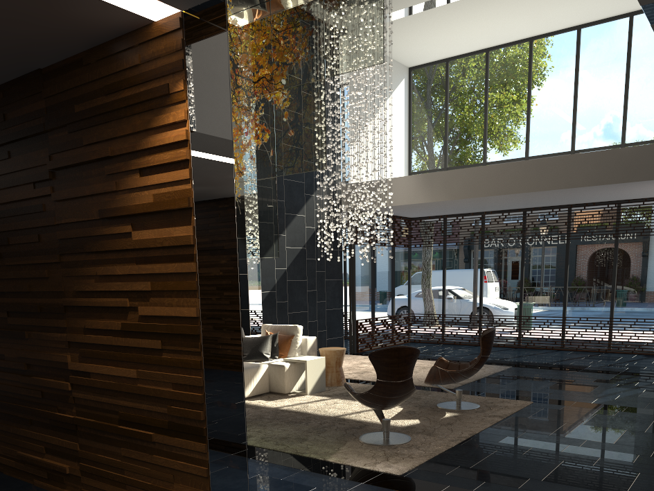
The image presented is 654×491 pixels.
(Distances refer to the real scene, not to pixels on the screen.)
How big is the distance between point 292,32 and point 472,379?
5721mm

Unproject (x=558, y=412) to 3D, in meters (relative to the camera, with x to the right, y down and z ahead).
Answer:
(2.56, 1.80, 6.34)

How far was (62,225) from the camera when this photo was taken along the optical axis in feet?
13.0

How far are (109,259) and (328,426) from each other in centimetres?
311

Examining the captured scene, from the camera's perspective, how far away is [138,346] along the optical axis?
348cm

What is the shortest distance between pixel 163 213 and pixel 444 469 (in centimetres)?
283

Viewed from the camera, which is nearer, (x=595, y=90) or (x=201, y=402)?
(x=201, y=402)

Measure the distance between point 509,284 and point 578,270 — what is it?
4.52 ft

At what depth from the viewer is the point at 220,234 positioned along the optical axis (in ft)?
11.0

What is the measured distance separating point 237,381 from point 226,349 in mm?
208

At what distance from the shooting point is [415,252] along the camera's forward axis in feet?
45.4

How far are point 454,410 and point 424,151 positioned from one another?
27.2 ft

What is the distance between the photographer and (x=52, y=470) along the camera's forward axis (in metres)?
4.13

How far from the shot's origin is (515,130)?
41.5 feet

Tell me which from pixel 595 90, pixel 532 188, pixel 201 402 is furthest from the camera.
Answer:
pixel 595 90

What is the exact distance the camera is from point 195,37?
3.33 m

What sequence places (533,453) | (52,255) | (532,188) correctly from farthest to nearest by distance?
(532,188)
(533,453)
(52,255)

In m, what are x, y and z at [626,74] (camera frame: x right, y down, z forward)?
(5.29, -2.91, 11.50)

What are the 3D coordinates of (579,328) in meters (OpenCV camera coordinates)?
(4.92, 1.58, 11.55)

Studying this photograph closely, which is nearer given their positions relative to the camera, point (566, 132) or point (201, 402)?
point (201, 402)

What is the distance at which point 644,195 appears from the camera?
1077cm

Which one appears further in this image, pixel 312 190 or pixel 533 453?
pixel 312 190

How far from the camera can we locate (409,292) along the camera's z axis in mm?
13862
